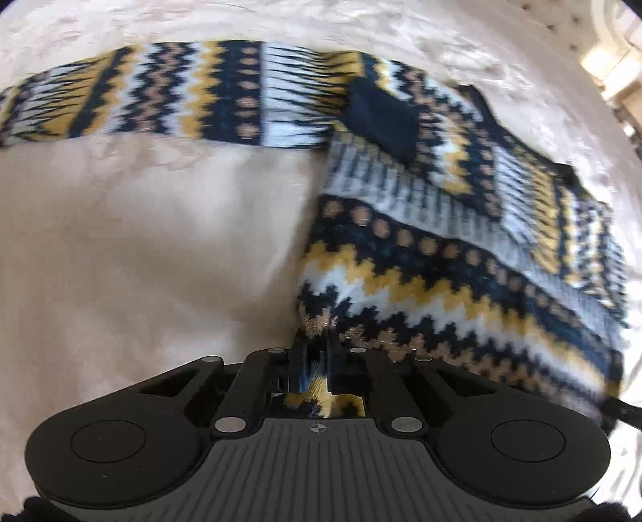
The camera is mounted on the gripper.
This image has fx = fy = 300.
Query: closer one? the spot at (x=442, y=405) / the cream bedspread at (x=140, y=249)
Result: the spot at (x=442, y=405)
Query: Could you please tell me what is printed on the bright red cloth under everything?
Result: The cloth is cream-white, not red, with no clear print.
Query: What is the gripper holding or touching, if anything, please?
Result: The edge of the patterned knit garment.
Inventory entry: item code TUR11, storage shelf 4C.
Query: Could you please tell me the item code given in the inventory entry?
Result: TUR11
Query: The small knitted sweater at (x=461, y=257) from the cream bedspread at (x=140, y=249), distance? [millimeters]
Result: 195 millimeters
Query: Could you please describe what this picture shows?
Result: A black two-fingered gripper is over a patterned knit garment in navy, yellow, white and tan, which lies on a crumpled cream-white cloth.
